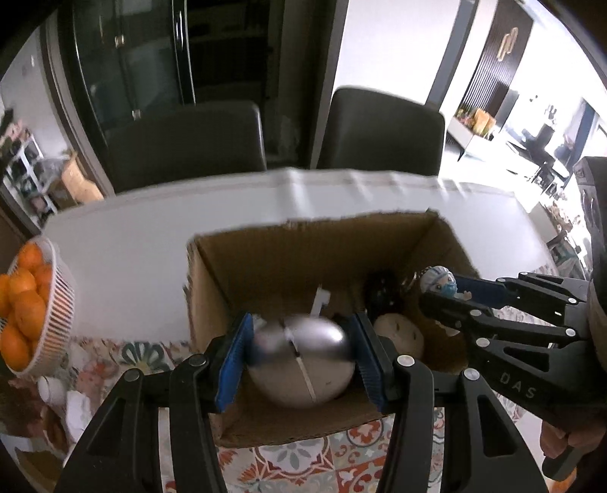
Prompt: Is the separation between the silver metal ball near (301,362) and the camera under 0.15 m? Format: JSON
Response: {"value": true}

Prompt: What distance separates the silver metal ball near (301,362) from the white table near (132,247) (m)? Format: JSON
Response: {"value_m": 0.370}

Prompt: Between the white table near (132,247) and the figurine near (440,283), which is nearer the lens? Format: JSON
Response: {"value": "figurine"}

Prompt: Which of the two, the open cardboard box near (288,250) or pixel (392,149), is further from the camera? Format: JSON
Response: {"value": "pixel (392,149)"}

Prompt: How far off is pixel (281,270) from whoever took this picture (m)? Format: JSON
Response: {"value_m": 0.236}

